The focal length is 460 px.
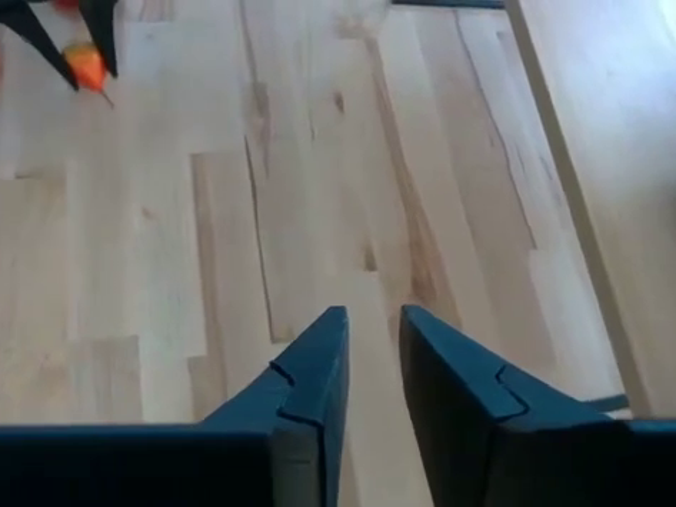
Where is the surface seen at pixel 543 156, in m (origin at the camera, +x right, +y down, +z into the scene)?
(0.191, -0.090, 0.430)

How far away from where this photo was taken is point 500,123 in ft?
1.417

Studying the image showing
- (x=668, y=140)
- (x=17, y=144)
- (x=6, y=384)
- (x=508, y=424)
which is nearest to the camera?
(x=508, y=424)

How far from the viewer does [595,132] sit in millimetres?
255

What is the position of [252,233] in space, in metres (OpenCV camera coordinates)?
(-0.064, -0.015, 0.350)

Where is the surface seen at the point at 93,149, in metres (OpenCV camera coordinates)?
(-0.182, -0.078, 0.345)

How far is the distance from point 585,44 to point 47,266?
371 mm

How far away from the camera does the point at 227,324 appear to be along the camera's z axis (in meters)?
0.326

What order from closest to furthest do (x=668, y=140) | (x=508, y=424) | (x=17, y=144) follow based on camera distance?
(x=508, y=424) < (x=668, y=140) < (x=17, y=144)

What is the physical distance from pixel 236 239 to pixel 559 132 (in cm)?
22.4

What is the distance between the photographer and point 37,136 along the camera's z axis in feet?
1.114

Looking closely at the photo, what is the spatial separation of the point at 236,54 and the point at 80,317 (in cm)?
24.5

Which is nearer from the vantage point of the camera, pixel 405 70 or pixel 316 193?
pixel 316 193

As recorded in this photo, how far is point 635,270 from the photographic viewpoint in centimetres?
23.1

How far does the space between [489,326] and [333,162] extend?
0.594 feet

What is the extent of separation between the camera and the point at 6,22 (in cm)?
27.7

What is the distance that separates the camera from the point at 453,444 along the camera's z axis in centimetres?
7.7

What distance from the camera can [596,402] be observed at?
1.194ft

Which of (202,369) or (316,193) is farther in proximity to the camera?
(316,193)

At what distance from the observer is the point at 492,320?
368 mm

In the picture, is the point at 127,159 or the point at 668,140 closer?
the point at 668,140

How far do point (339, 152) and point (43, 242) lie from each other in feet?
0.749

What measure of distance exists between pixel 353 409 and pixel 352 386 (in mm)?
15
